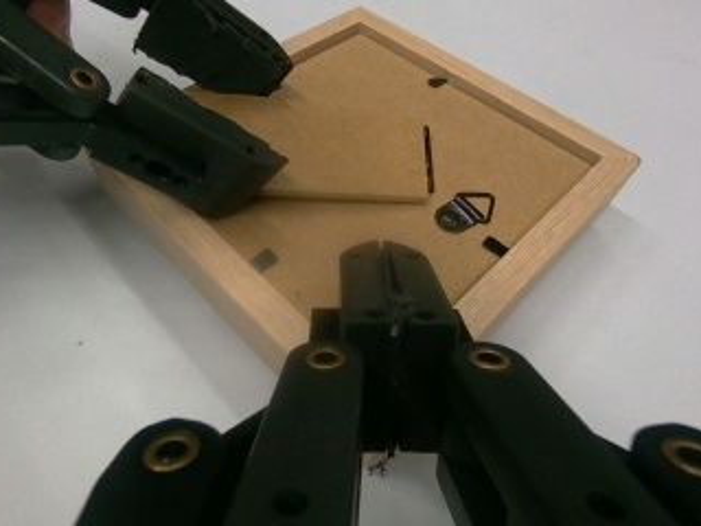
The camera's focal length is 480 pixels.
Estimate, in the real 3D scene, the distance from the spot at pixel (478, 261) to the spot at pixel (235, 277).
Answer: Measured in 3D, the distance from the spot at pixel (478, 261) to the spot at pixel (235, 277) is 5 centimeters.
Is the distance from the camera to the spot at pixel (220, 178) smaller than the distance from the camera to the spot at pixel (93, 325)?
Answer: yep
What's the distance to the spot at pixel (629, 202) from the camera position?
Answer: The spot at pixel (629, 202) is at a depth of 18 centimeters.
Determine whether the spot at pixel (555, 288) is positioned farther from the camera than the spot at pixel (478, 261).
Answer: yep
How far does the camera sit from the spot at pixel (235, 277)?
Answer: The estimated depth of the spot at pixel (235, 277) from the camera is 10 centimeters.
